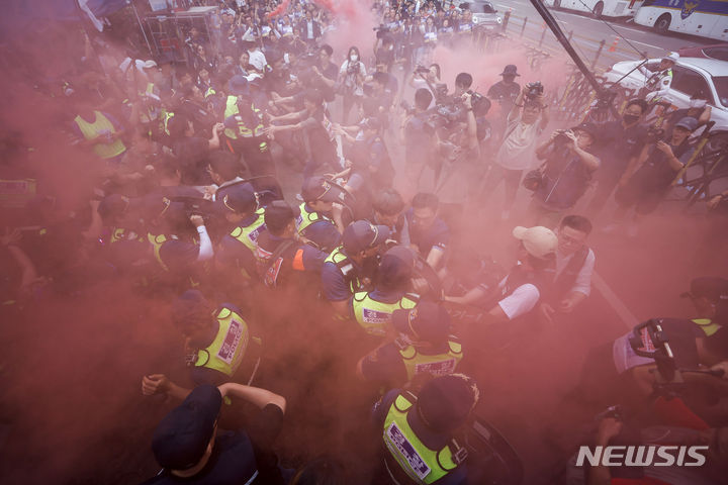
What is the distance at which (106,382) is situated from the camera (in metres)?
3.37

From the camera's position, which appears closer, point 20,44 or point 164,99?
point 20,44

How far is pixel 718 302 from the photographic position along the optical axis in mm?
2422

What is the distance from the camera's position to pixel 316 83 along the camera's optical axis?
7363mm

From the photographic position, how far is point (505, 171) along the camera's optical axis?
5.27m

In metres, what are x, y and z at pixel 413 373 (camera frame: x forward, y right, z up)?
(2.33, 0.37, -0.99)

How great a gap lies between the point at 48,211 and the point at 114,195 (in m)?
0.71

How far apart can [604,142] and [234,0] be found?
18.4 metres

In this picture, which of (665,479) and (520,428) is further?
(520,428)

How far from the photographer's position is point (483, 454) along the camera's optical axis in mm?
2484

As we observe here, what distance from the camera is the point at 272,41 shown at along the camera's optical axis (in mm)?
12828

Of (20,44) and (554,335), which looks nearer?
(554,335)

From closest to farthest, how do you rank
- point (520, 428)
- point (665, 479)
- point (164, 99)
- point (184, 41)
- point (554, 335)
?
point (665, 479) → point (520, 428) → point (554, 335) → point (164, 99) → point (184, 41)

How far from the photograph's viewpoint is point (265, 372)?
339 centimetres

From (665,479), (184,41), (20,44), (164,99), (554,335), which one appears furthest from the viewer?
(184,41)

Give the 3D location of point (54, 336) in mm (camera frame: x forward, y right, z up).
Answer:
(3586, -3616, -1103)

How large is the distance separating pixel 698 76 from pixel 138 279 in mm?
13025

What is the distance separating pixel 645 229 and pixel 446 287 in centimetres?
444

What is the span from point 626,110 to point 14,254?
26.2 ft

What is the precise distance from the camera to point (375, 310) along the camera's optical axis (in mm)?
2520

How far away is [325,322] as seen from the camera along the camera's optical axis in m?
3.38

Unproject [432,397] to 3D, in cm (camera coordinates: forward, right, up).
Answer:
(173, 38, -87)

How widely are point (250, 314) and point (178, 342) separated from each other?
2.95 feet
